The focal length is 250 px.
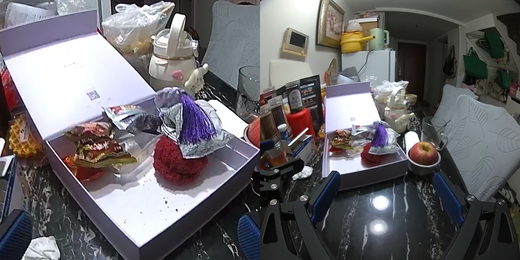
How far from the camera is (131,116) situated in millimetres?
394

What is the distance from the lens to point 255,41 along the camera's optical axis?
81.5cm

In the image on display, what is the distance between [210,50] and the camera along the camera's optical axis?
1.042 meters

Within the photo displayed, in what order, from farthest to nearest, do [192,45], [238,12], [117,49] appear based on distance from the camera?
[238,12] → [117,49] → [192,45]

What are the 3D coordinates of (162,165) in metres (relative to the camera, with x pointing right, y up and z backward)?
(0.044, -0.049, -0.345)

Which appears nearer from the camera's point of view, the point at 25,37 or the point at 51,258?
the point at 51,258

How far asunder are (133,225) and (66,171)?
0.110 m

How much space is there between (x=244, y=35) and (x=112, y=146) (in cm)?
81.0

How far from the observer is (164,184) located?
352 millimetres

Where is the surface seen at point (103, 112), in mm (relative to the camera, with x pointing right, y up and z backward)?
(-44, 30, -410)

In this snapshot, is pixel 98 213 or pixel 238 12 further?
pixel 238 12

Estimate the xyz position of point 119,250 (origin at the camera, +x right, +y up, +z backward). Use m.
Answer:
(-0.012, -0.133, -0.259)

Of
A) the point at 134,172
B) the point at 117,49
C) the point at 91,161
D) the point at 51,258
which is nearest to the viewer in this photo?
the point at 51,258

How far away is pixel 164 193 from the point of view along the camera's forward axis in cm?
33.7

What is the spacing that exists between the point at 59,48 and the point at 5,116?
177 millimetres

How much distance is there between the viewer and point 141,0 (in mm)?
3641

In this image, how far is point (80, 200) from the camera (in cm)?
31.4

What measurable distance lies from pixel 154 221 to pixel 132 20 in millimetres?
441

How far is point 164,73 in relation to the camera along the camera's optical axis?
0.471 metres

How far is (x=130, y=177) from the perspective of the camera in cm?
36.6

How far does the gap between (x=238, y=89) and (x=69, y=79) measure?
31.4 cm

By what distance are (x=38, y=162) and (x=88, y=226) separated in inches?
5.87

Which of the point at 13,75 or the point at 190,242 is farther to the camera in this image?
the point at 13,75
